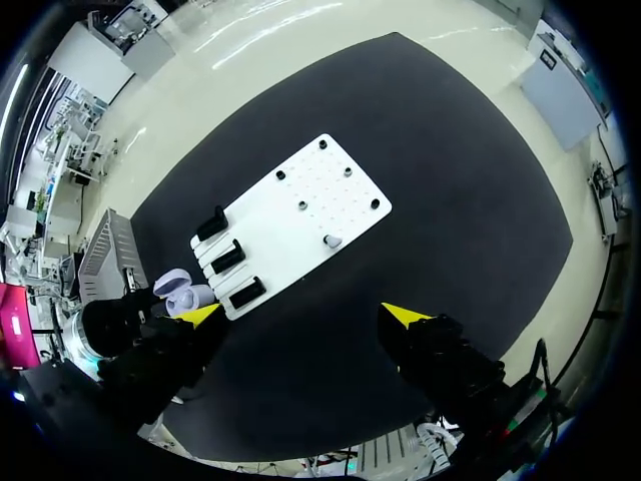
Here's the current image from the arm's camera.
Order the surface at [234, 407] and the surface at [159, 137] by distance to the camera: which is closest? surface at [234, 407]
I want to know how far the surface at [210, 147] is from the camera. Give it in cm. Leave out the unit. 37
Estimate the true distance between the surface at [288, 111] and the surface at [234, 407]. Give it in cm. Leave out the unit. 56
Give me the depth of the surface at [290, 350]. Give it in cm. Leave out the unit. 27
distance from camera to the surface at [282, 402]? Give it in cm. Leave out the unit. 26
Roughly how far is the surface at [273, 239] from the surface at [282, 402] in the actual scene? Give it in cm. Leave out the unit. 27
